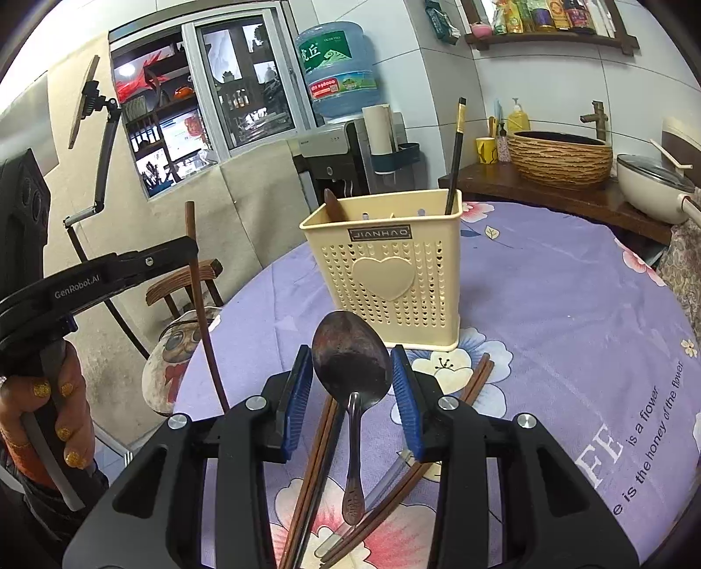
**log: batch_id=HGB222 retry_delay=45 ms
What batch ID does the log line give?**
HGB222

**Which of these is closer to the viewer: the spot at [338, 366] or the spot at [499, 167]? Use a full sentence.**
From the camera's viewpoint, the closer of the spot at [338, 366] and the spot at [499, 167] is the spot at [338, 366].

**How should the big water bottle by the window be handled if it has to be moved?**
Lift it with both hands and keep it steady, since it may be heavy and could spill.

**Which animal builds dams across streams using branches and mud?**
The beaver.

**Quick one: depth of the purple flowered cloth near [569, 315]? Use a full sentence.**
Looking through the camera, the purple flowered cloth near [569, 315] is about 0.243 m away.

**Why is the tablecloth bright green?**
The tablecloth isn't green; it's purple with printed flowers.

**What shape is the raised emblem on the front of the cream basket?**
A heart.

